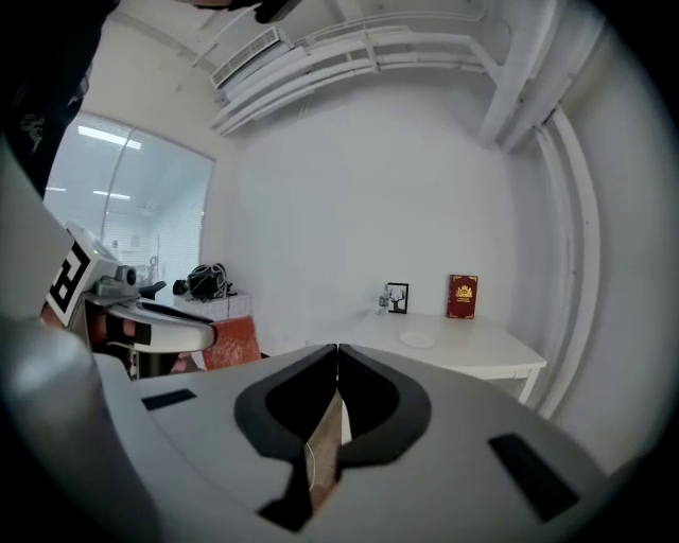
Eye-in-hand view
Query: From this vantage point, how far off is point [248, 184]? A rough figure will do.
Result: Around 1.5 metres.
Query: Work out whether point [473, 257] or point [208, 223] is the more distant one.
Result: I think point [208, 223].
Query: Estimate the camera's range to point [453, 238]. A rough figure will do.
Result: Depth: 0.9 metres.
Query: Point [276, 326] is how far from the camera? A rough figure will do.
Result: Looks like 1.4 metres.
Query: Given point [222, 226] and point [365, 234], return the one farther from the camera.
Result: That's point [222, 226].
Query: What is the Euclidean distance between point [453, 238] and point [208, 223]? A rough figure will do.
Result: My estimate is 2.4 metres.
